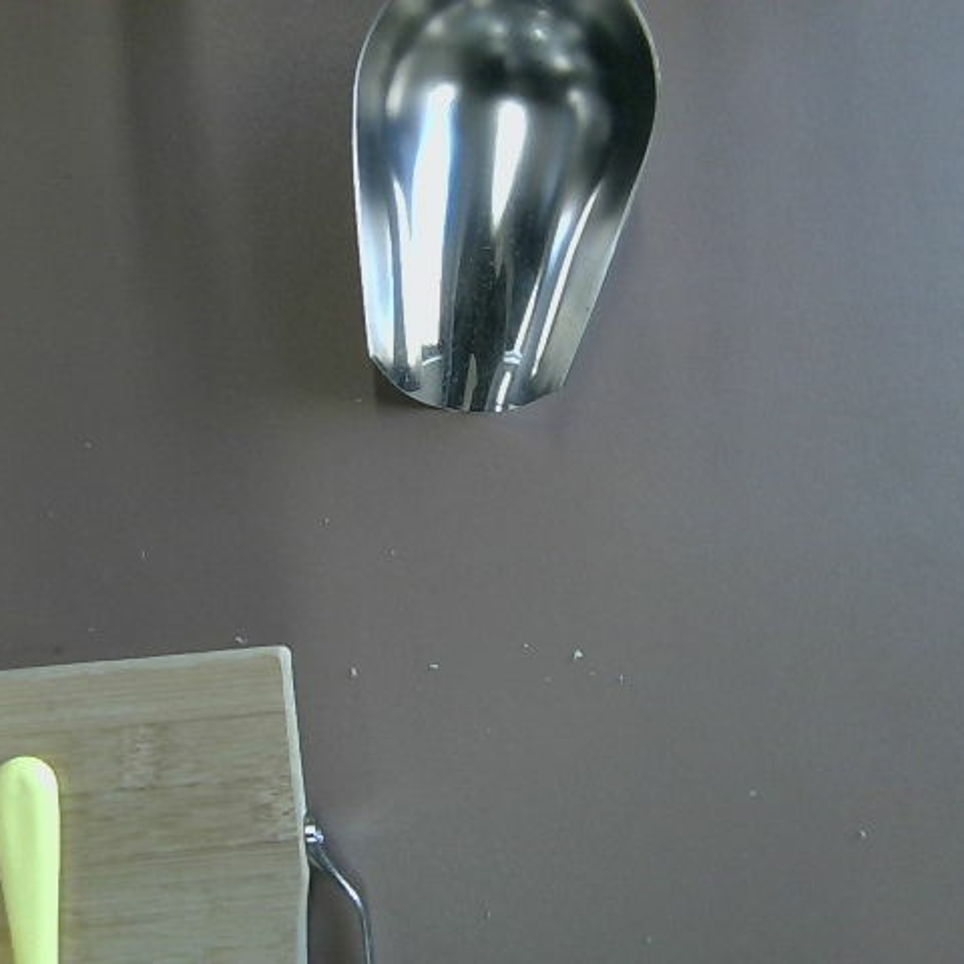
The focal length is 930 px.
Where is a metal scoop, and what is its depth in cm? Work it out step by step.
Position in the image: (505, 111)
Opposite edges: (358, 205), (627, 205)
Span in the image = 627 - 358 = 269 px
Real span ≈ 8.8 cm
Depth = focal length * real span / span in the image = 930 * 8.8 / 269 = 30.4 cm
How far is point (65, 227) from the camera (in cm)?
33.4
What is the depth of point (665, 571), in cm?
33.3
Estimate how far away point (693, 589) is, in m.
0.333
